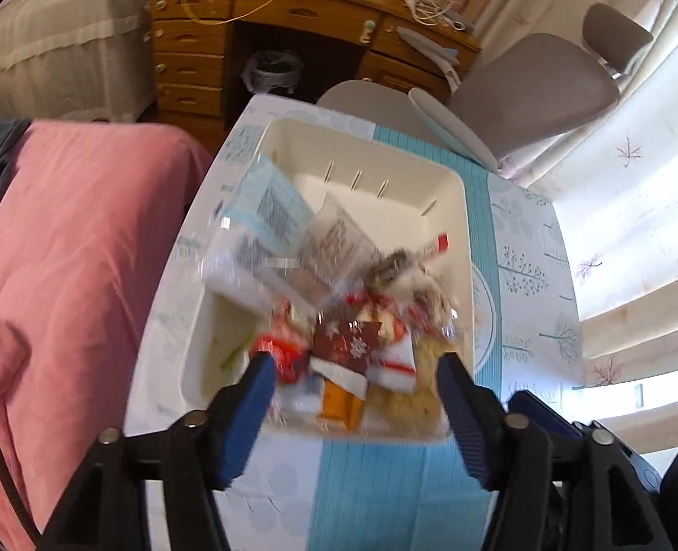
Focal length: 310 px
Report the depth value at the bin at pixel (456, 219). Roughly is fine. Say it as you would aloud. -> Thirty-six centimetres
What's the depth to the bedroom table at pixel (369, 503)? Roughly is fine. Say it as you would aloud. -> Twenty-seven centimetres
In this picture, how far from the camera is point (479, 261)? Roughly is fine. Say it as you would aloud. -> Forty-four centimetres
Which is closer to where the photo was taken from, point (226, 84) or point (471, 355)? -> Point (471, 355)
The bedroom table at pixel (369, 503) and point (529, 308): distance? Roughly is fine. Say it as you would aloud. -> Thirty-seven centimetres
Camera-to-point (150, 174) range? Roughly is fine. Say it as you would aloud. -> Forty-nine centimetres
Is point (275, 479) more distant from the camera than 10 centimetres? Write 1 for yes and 0 for no. -> 1
